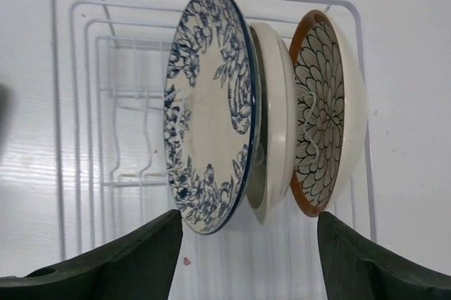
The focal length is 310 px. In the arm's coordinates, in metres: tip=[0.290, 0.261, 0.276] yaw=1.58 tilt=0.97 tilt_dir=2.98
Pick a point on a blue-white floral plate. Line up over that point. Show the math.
Blue-white floral plate: pixel (212, 119)
Going straight down, the gripper lands at: (225, 212)
Offset right in the image ≈ -0.008 m
Offset up in the image ≈ 0.085 m
Image right, in the arm's axes = (cos(yaw), sin(yaw)) = (cos(1.58), sin(1.58)) = (-0.009, 1.000)
Image up, in the arm's axes = (-sin(yaw), cos(yaw)) = (-1.000, -0.009)
Move = offset right · image right + offset up · image up = -0.008 · (-0.009, 1.000) + 0.085 · (-1.000, -0.009) = (-0.085, -0.009) m
New position = tip + move = (0.290, 0.261) + (-0.085, -0.009) = (0.205, 0.252) m
Distance to move = √((-0.085)² + (-0.009)²) = 0.085 m
Lined up to begin with (within 0.02 m)? 0.085 ≥ 0.02, so no
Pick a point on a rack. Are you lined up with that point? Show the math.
Rack: pixel (249, 279)
Going straight down, the gripper lands at: (225, 212)
Offset right in the image ≈ 0.053 m
Offset up in the image ≈ -0.093 m
Image right, in the arm's axes = (cos(yaw), sin(yaw)) = (cos(1.58), sin(1.58)) = (-0.009, 1.000)
Image up, in the arm's axes = (-sin(yaw), cos(yaw)) = (-1.000, -0.009)
Move = offset right · image right + offset up · image up = 0.053 · (-0.009, 1.000) + (-0.093) · (-1.000, -0.009) = (0.093, 0.054) m
New position = tip + move = (0.290, 0.261) + (0.093, 0.054) = (0.383, 0.315) m
Distance to move = √(0.093² + 0.054²) = 0.108 m
Lined up (within 0.02 m)? 0.108 ≥ 0.02, so no
